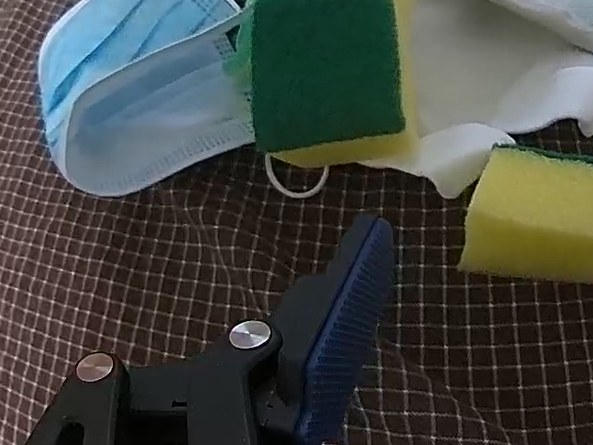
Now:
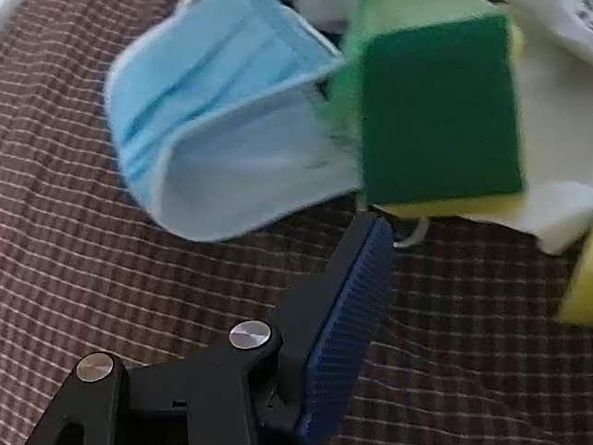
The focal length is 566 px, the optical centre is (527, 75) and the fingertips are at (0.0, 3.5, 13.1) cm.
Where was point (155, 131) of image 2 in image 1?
[73, 97]
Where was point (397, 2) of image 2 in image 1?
out of view
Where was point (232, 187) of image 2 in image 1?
[144, 145]
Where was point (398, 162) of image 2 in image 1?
[289, 108]
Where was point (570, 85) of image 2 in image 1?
[477, 27]
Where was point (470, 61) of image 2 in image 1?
[357, 2]
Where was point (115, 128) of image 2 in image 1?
[44, 101]
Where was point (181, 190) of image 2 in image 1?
[95, 151]
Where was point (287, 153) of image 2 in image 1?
[199, 111]
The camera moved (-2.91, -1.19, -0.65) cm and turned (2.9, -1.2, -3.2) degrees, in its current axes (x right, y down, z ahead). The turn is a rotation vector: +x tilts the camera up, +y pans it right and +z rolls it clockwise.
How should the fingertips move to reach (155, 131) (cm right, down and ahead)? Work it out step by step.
Same point in image 1: (73, 97)
Lens distortion: too large to triangulate
Estimated depth ~ 16.0 cm
Right of the camera ~ -12.5 cm
Down from the camera ~ 1.9 cm
Offset = (right, down, depth) - fingertips = (-12.5, 1.9, 16.0) - (0.0, 3.5, 13.1) = (-12.5, -1.6, 2.9) cm
Between the fingers? no
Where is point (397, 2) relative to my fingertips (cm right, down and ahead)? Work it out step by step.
Same point in image 1: out of view, so can't triangulate
Estimated depth ~ 18.8 cm
Right of the camera = (x - centre x) * depth / focal length = (397 - 527) * 18.8 / 566 = -4.3 cm
Down from the camera = (y - centre y) * depth / focal length = (2 - 75) * 18.8 / 566 = -2.4 cm
Offset = (right, down, depth) - fingertips = (-4.3, -2.4, 18.8) - (0.0, 3.5, 13.1) = (-4.3, -5.9, 5.7) cm
Between the fingers? no
